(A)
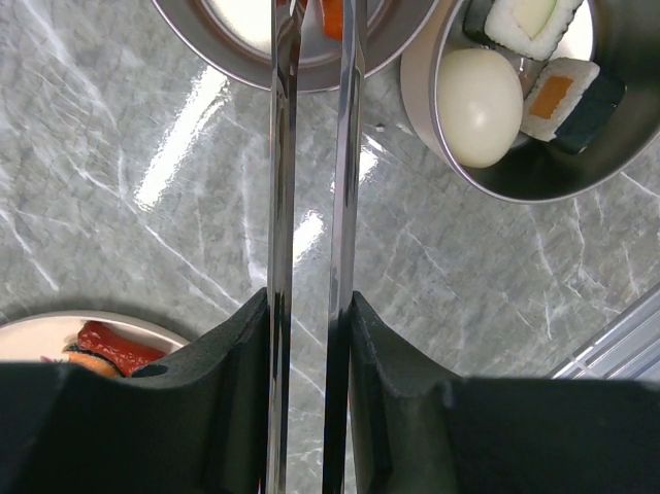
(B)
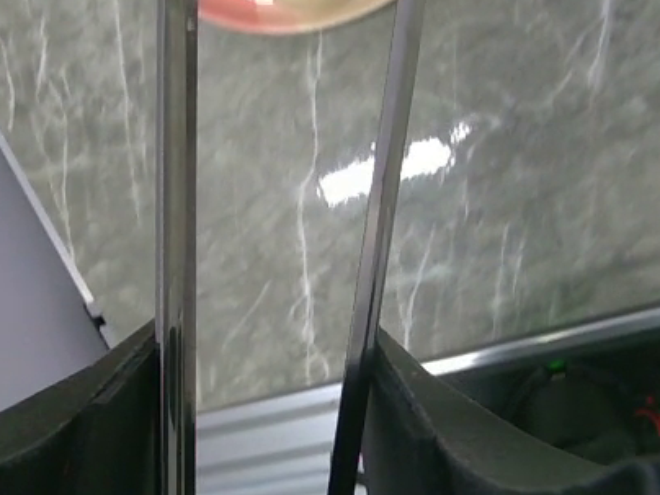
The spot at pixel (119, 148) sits 35.4 centimetres from the camera.
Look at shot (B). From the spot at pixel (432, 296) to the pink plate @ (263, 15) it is 17.2 centimetres.
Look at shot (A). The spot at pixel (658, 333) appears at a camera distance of 33.4 centimetres.
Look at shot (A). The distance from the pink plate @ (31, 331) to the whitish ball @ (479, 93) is 30.4 centimetres.
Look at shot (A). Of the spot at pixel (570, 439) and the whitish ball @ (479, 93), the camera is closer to the spot at pixel (570, 439).
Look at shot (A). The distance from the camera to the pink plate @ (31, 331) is 26.3 centimetres.
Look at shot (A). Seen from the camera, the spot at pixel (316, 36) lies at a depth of 19.9 centimetres.
